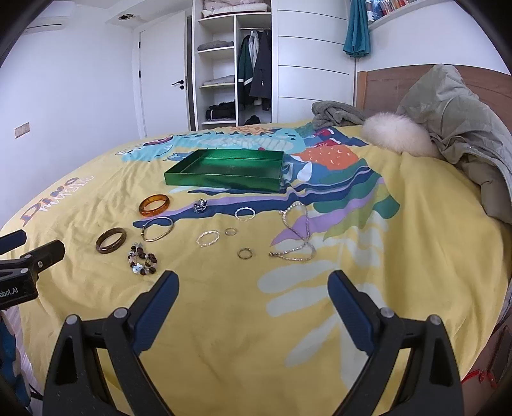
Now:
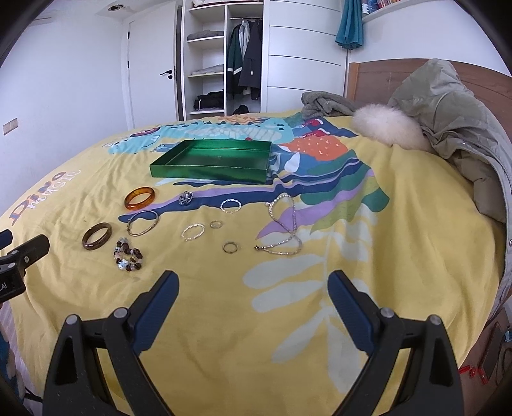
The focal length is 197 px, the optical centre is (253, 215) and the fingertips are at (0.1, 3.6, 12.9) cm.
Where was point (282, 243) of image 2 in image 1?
[296, 249]
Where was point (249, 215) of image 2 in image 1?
[263, 223]
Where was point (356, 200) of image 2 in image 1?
[367, 207]
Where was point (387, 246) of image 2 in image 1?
[398, 252]
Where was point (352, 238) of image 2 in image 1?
[364, 245]
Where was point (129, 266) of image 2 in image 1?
[144, 270]
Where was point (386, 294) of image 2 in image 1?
[397, 299]
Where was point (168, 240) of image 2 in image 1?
[183, 246]
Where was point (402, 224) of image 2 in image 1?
[412, 230]
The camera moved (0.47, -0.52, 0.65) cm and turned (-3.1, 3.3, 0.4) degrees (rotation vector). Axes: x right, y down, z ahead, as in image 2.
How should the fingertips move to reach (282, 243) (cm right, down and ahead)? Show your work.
Match in image 1: (296, 249)
Lens distortion: small
Corrected for the turn = (296, 249) rotated by (3.1, -3.3, -0.4) degrees = (284, 238)
Parallax in y = 238 - 243 = -5 px, too small to triangulate
Depth ~ 28.0 cm
Right of the camera = (x - centre x) * depth / focal length = (282 - 253) * 28.0 / 197 = 4.1 cm
Down from the camera = (y - centre y) * depth / focal length = (243 - 215) * 28.0 / 197 = 4.0 cm
From the fingertips = (right, down, depth) - fingertips = (4.1, 4.0, 28.0) - (0.1, 3.6, 12.9) = (4.0, 0.4, 15.1) cm
Between the fingers? no
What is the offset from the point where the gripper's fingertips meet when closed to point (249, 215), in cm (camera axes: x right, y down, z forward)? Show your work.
Match in image 1: (263, 223)
Lens distortion: small
Corrected for the turn = (263, 223) rotated by (3.1, -3.3, -0.4) degrees = (252, 212)
Parallax in x = 252 - 249 = 3 px, too small to triangulate
Depth ~ 34.1 cm
Right of the camera = (x - centre x) * depth / focal length = (249 - 253) * 34.1 / 197 = -0.7 cm
Down from the camera = (y - centre y) * depth / focal length = (215 - 215) * 34.1 / 197 = 0.0 cm
From the fingertips = (right, down, depth) - fingertips = (-0.7, 0.0, 34.1) - (0.1, 3.6, 12.9) = (-0.8, -3.6, 21.2) cm
Between the fingers? no
